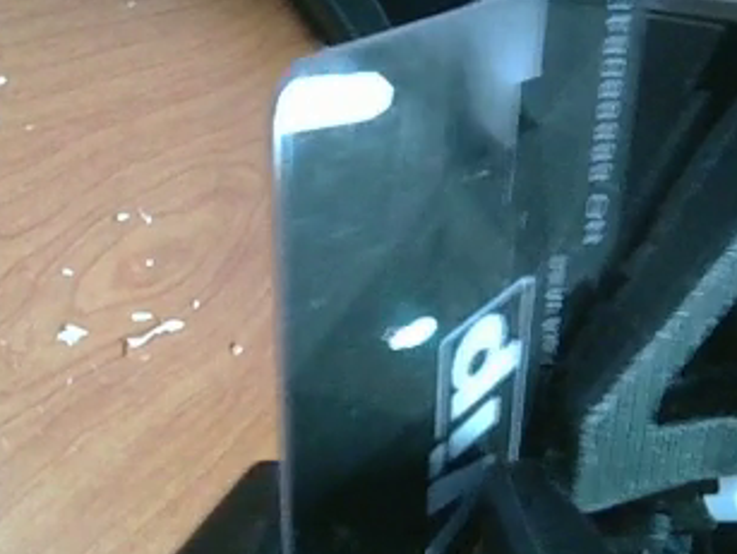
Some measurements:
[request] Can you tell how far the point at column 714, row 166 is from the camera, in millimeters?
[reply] 117mm.
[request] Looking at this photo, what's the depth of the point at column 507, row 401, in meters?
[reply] 0.097m.
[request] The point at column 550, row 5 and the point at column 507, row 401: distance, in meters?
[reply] 0.040m.
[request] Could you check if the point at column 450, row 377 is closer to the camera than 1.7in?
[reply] Nope.
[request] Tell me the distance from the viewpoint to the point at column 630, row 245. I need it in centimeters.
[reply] 11.4cm.
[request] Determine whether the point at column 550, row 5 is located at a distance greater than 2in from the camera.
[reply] Yep.
